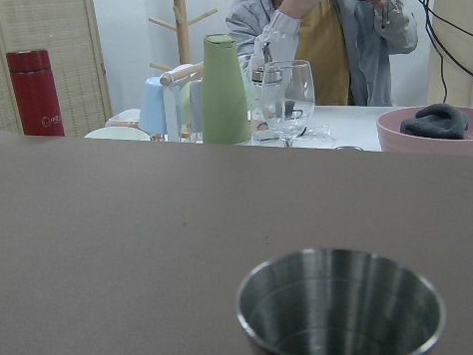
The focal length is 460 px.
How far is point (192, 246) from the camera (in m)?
0.37
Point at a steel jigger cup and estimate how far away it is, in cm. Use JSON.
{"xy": [339, 330], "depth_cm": 13.3}
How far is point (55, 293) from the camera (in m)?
0.32
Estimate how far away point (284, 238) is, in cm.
37.6
